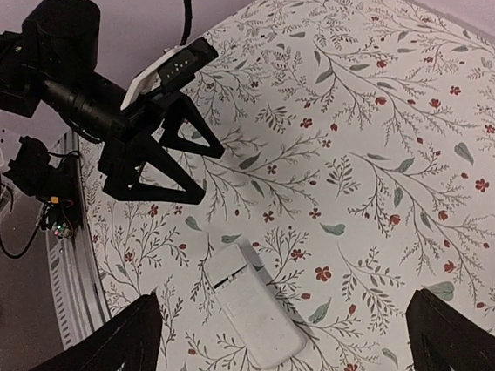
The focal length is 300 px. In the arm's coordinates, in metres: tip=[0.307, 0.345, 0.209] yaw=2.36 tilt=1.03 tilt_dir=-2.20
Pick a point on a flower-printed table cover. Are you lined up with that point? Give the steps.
Flower-printed table cover: at (386, 171)
Going straight down, the gripper lands at: (335, 324)
Offset right in the picture ≈ 0.073 m
Offset up in the picture ≈ 0.160 m
Picture right, in the arm's axes = (cos(yaw), sin(yaw)) = (cos(2.36), sin(2.36)) = (-0.710, 0.704)
Picture up, in the arm's axes = (-sin(yaw), cos(yaw)) = (-0.704, -0.710)
Move = offset right × picture right + offset up × picture up = 0.073 × (-0.710, 0.704) + 0.160 × (-0.704, -0.710) = (-0.164, -0.062) m
New position = tip + move = (0.307, 0.345) + (-0.164, -0.062) = (0.143, 0.283) m
Length of the move = √((-0.164)² + (-0.062)²) = 0.175 m
Lined up (within 0.02 m)? 0.175 ≥ 0.02, so no
